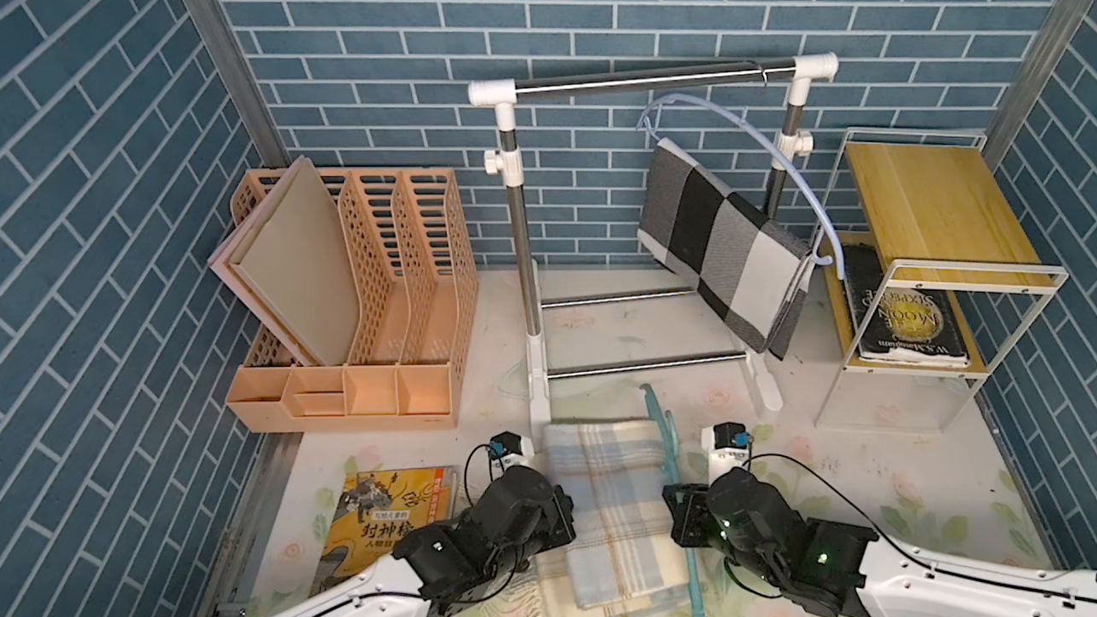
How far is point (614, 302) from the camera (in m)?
1.15
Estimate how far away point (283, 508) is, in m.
0.92
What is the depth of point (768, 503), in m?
0.60
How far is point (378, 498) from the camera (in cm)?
92.2
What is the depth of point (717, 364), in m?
1.06
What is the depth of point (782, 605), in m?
0.84
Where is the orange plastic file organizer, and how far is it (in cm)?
(412, 300), 104.2 cm
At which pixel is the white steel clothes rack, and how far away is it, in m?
(537, 369), 1.032 m
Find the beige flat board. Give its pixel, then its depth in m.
(299, 275), 1.036 m
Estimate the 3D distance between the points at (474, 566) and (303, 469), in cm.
47.6
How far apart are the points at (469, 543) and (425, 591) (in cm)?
7.7
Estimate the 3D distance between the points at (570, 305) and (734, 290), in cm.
33.4
